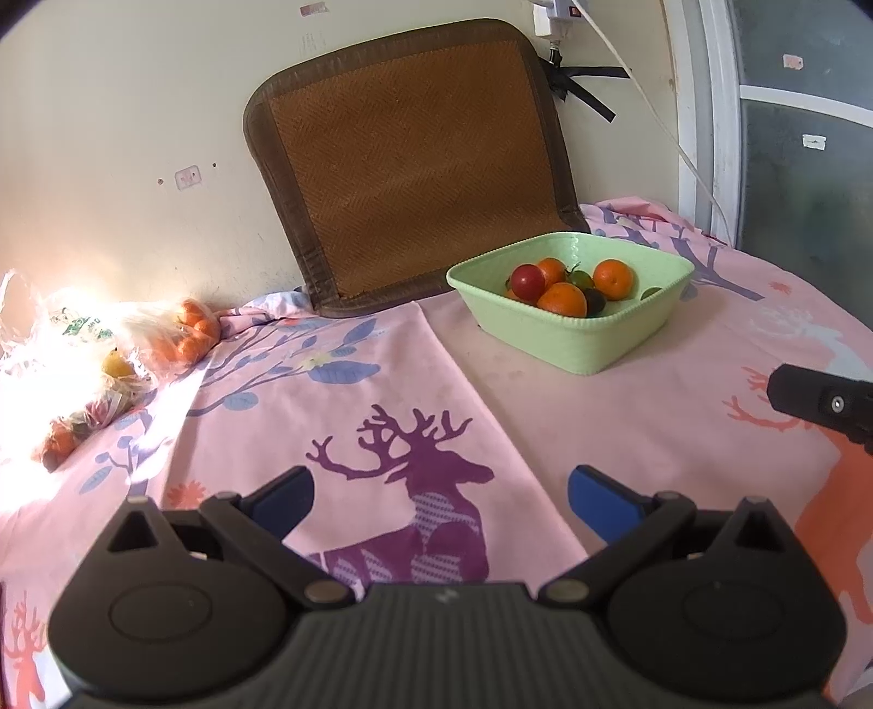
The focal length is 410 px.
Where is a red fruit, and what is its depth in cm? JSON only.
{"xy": [527, 280], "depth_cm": 30.9}
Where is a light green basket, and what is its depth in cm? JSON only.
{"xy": [573, 344], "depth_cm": 25.5}
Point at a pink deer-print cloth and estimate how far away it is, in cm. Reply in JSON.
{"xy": [381, 393], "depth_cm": 29.9}
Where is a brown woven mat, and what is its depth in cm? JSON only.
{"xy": [414, 169], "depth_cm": 45.1}
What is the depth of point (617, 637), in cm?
4.6
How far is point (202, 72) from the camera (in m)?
0.316
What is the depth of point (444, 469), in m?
0.229
